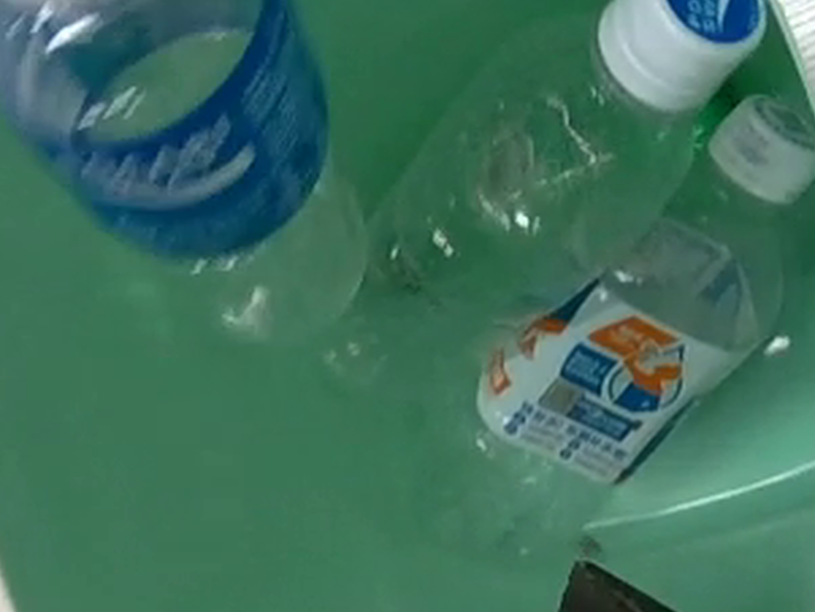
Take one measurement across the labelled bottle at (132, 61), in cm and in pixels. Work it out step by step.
Actual size ≈ 5.8 cm
Endpoints: (6, 110), (292, 1)
Apparent size = √((292 − 6)² + (110 − 1)²) = 306 px
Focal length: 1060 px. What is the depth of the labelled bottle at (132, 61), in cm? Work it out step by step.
Depth = focal length × actual size / apparent size = 1060 × 5.8 / 306 = 20.1 cm
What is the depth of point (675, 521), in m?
0.394
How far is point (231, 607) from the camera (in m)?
0.328
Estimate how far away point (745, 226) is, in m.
0.318
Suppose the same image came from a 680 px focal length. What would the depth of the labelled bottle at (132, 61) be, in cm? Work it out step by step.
Depth = focal length × actual size / apparent size = 680 × 5.8 / 306 = 12.9 cm
